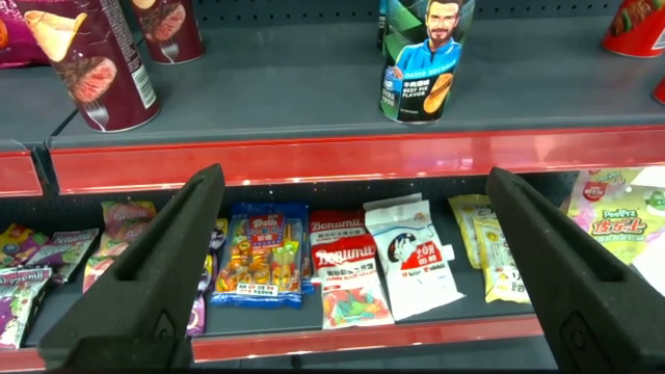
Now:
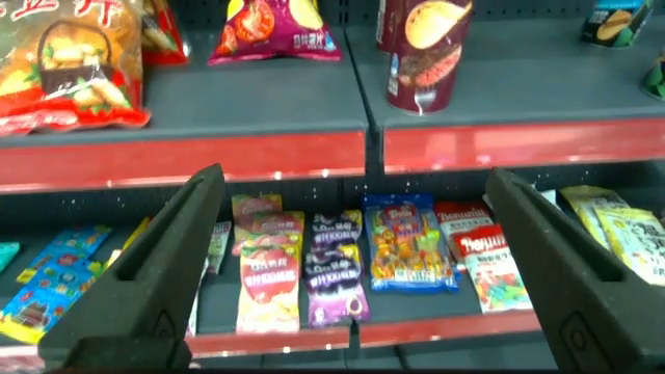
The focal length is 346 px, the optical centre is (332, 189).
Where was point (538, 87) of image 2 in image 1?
[266, 101]
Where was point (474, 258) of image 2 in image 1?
[324, 271]
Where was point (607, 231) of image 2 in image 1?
[479, 243]
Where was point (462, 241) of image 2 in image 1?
[317, 254]
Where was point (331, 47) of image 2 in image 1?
hidden
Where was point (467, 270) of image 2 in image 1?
[319, 284]
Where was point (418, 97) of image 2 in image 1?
[90, 114]
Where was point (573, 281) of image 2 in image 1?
on the gripper
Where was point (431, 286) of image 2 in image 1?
[273, 300]
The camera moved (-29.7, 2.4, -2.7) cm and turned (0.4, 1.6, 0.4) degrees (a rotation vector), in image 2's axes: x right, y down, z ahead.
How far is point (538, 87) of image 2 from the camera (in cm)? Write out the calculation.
Same point in image 1: (266, 101)
Lens distortion: small
Corrected for the turn = (266, 101) rotated by (-0.4, -1.6, -0.4) degrees = (255, 104)
Disparity in x = 255 − 538 = -283 px
Pixels from centre = 255 − 332 = -77 px
Depth = (focal length × move right − pixels from centre × move ahead) ÷ disparity = (346 × (-29.7) − (-77) × (-2.7)) ÷ (-283) = (-10276.2 − 207.9) ÷ (-283) = -10484.1 ÷ (-283) = 37.0 cm
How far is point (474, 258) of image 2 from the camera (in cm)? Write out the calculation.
Same point in image 1: (324, 271)
Lens distortion: small
Corrected for the turn = (324, 271) rotated by (-0.4, -1.6, -0.4) degrees = (315, 274)
Disparity in x = 315 − 474 = -159 px
Pixels from centre = 315 − 332 = -17 px
Depth = (focal length × move right − pixels from centre × move ahead) ÷ disparity = (346 × (-29.7) − (-17) × (-2.7)) ÷ (-159) = (-10276.2 − 45.9) ÷ (-159) = -10322.1 ÷ (-159) = 64.9 cm
